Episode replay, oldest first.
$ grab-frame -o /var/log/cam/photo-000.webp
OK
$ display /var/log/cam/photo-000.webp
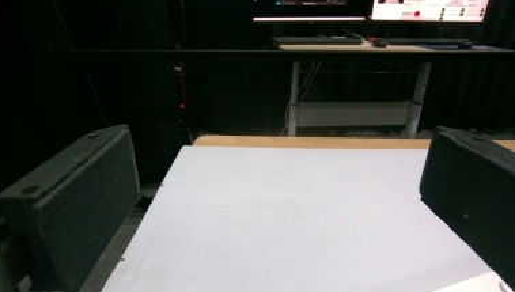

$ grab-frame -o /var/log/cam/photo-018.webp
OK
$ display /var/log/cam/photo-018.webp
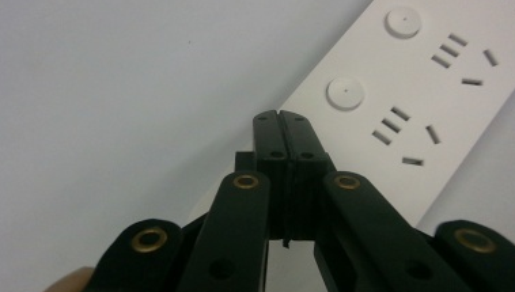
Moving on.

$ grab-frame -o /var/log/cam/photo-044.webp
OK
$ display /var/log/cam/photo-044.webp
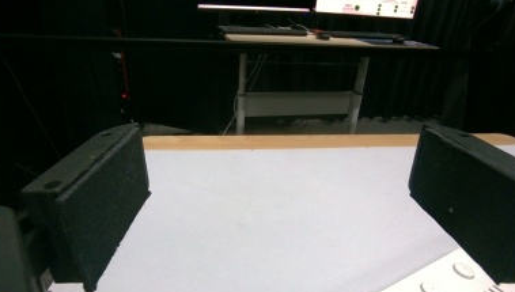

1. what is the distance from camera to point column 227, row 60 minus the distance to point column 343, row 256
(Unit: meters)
1.75 m.
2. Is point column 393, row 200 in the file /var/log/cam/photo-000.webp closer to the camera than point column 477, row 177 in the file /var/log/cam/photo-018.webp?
No.
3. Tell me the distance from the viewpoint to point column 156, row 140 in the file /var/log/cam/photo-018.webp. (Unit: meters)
0.16 m.
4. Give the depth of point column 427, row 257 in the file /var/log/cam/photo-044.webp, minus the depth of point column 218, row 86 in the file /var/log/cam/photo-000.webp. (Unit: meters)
-1.82 m.
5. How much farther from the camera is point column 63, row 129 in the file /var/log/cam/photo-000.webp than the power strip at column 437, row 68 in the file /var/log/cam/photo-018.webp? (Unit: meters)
1.05 m.
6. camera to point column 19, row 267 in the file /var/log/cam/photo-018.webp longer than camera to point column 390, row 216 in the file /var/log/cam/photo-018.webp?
Yes.
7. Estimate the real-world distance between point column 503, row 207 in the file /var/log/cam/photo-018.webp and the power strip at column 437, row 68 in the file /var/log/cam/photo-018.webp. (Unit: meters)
0.07 m.
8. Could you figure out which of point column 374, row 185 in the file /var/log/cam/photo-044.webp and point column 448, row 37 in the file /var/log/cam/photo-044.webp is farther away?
Point column 448, row 37 in the file /var/log/cam/photo-044.webp.
